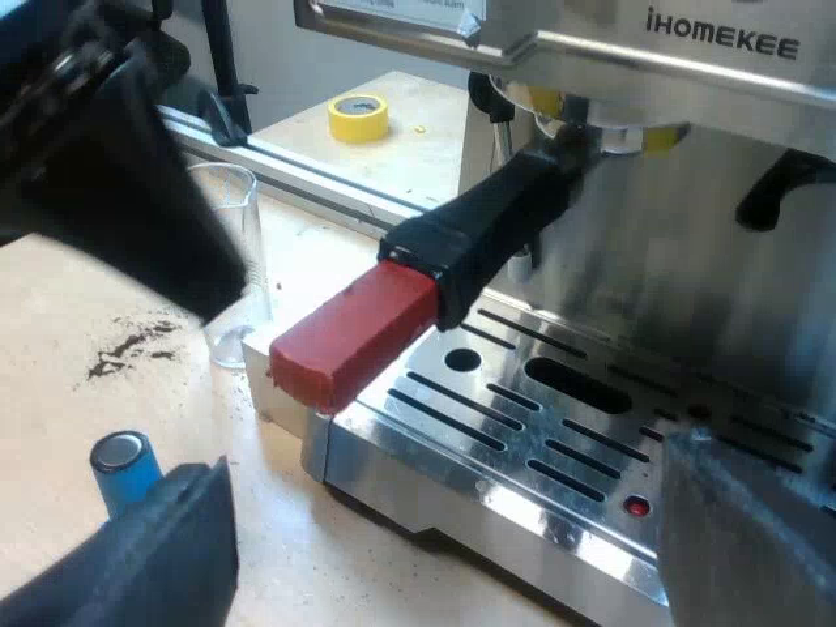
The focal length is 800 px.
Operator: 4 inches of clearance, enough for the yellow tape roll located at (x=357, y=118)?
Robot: yes
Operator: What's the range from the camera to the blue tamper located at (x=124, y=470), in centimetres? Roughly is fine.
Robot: 33 centimetres
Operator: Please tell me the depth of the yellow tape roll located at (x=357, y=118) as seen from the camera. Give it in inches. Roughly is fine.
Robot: 28 inches
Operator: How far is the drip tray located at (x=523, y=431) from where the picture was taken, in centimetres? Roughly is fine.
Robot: 36 centimetres
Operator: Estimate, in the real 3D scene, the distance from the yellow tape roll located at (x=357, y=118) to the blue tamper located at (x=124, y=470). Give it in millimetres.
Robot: 465 millimetres
